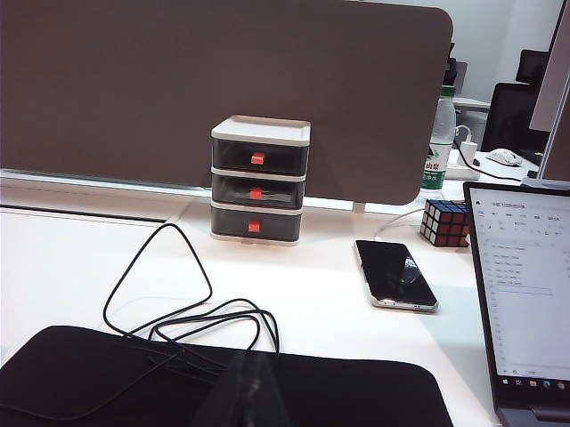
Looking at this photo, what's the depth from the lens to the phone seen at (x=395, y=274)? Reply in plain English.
Looking through the camera, the phone seen at (x=395, y=274) is about 51.1 cm away.
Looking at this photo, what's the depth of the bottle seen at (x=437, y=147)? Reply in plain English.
Looking through the camera, the bottle seen at (x=437, y=147) is about 81.0 cm away.
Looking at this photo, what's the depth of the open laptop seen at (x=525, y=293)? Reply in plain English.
Looking through the camera, the open laptop seen at (x=525, y=293) is about 36.1 cm away.
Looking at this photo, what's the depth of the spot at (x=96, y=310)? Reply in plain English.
Looking through the camera, the spot at (x=96, y=310) is about 41.2 cm away.
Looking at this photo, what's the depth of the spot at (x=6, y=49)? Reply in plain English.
Looking through the camera, the spot at (x=6, y=49) is about 66.0 cm away.
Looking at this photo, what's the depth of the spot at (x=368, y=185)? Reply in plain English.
Looking through the camera, the spot at (x=368, y=185) is about 71.6 cm away.
